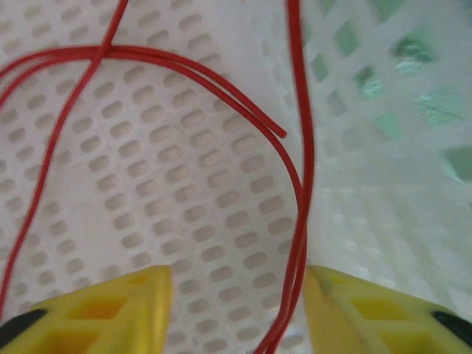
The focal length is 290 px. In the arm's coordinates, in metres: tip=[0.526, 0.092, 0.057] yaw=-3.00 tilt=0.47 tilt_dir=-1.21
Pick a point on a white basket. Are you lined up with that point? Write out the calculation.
White basket: at (147, 200)
Where the gripper would land: (246, 255)
Error right in the image ≈ -0.043 m
Error up in the image ≈ 0.023 m
Image right, in the arm's axes = (cos(yaw), sin(yaw)) = (cos(-3.00), sin(-3.00)) = (-0.990, -0.141)
Image up, in the arm's axes = (-sin(yaw), cos(yaw)) = (0.141, -0.990)
Move = error right × image right + error up × image up = -0.043 × (-0.990, -0.141) + 0.023 × (0.141, -0.990) = (0.046, -0.017) m
Target = tip + move = (0.526, 0.092) + (0.046, -0.017) = (0.572, 0.075) m
Distance to move = √(0.046² + (-0.017)²) = 0.049 m
Lined up (within 0.02 m)? 0.049 ≥ 0.02, so no
